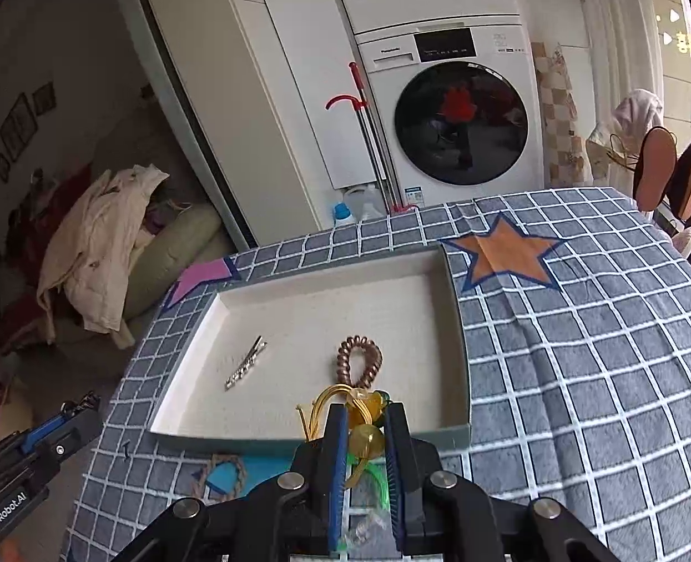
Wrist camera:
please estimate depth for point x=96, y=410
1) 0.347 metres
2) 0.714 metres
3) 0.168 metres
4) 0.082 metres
3
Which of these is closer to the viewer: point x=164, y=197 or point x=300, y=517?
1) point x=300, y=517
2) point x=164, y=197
1
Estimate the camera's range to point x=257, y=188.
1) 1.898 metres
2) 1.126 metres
2
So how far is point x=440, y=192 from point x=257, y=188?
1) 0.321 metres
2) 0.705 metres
2
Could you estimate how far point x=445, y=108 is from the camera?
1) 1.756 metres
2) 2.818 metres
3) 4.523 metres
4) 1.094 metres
4
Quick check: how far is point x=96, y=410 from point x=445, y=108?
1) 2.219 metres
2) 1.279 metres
2
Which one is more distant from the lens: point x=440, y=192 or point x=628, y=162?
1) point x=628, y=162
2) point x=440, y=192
2
